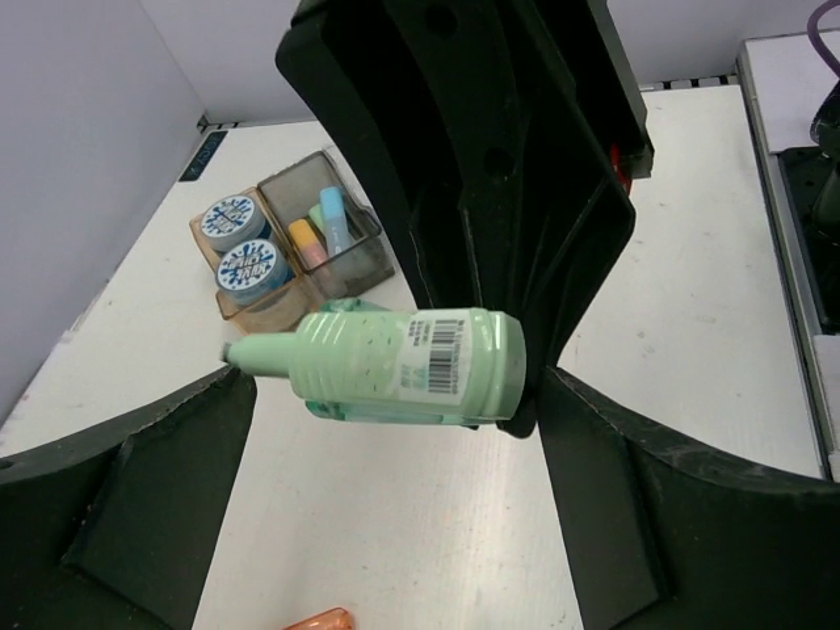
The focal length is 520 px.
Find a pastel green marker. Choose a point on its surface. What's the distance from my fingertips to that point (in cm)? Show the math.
Where the fingertips would meet: at (391, 378), depth: about 14.9 cm
Pastel green marker: at (362, 361), depth: about 10.5 cm
Forward = object depth - fingertip depth = 10.5 - 14.9 = -4.4 cm
Right of the fingertips: about -0.4 cm
Down from the fingertips: about -0.8 cm
Straight-line distance = sqrt(forward^2 + right^2 + down^2) = sqrt((-4.4)^2 + (-0.4)^2 + (-0.8)^2) = 4.5 cm
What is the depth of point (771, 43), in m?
0.570
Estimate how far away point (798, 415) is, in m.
0.355
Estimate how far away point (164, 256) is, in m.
0.624
